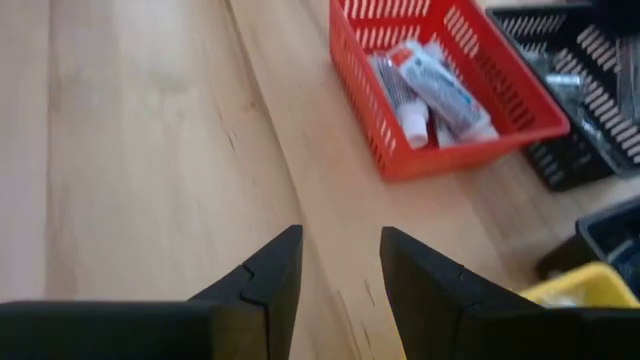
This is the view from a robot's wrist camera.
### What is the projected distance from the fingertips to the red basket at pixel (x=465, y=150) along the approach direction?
7.7 cm

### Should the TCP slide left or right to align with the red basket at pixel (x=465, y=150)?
Right

